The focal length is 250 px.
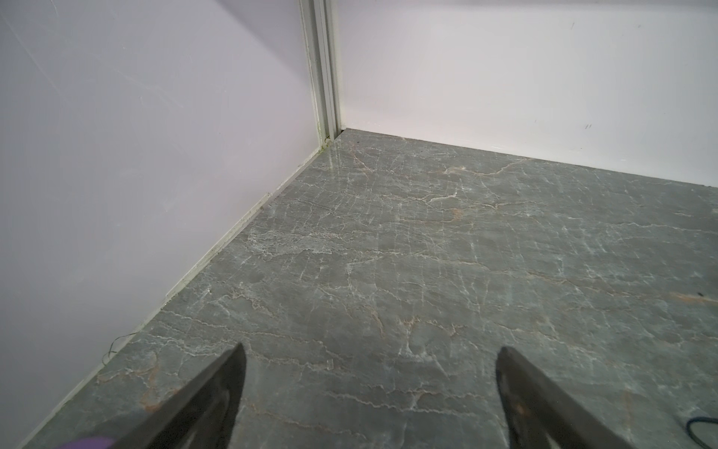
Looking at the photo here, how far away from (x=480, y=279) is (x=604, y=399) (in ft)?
0.332

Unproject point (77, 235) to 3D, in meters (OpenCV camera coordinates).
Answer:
(-0.229, 0.011, 0.202)

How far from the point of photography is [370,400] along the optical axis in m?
0.167

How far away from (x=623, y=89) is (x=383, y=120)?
31.5 centimetres

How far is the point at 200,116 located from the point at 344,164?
18.2cm

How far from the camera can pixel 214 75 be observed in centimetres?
27.5

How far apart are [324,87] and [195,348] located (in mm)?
393

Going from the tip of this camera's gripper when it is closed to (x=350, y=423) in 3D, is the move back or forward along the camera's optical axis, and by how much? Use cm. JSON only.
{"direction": "forward", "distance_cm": 6.5}

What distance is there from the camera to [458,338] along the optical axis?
7.63 inches

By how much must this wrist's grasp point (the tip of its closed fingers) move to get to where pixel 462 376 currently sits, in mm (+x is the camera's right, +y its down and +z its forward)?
(69, 50, 81)

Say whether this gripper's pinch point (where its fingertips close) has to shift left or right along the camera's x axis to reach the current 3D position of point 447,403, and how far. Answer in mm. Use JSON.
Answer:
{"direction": "right", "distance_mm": 56}

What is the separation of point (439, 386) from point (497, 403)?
0.037 metres

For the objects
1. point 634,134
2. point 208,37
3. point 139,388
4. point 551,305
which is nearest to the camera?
point 139,388

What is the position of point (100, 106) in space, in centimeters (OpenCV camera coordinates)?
(-20.7, -8.4, 19.8)

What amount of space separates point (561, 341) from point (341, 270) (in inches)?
7.14

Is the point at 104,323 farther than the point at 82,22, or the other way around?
the point at 104,323

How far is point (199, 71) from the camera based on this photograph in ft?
0.852

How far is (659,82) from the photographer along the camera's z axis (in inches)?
11.70

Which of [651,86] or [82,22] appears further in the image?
[651,86]

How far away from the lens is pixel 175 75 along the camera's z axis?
0.793 feet

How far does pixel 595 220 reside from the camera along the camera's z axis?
27.6cm

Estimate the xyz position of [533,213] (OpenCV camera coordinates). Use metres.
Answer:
(0.193, -0.008, 0.287)

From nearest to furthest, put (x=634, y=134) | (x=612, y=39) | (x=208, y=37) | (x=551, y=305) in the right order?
(x=551, y=305)
(x=208, y=37)
(x=612, y=39)
(x=634, y=134)

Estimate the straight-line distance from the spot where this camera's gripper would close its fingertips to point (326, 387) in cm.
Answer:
10.1

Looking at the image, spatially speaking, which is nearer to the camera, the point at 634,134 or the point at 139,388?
the point at 139,388

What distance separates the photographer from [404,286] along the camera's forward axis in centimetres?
22.7

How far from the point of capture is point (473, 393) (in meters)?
0.168
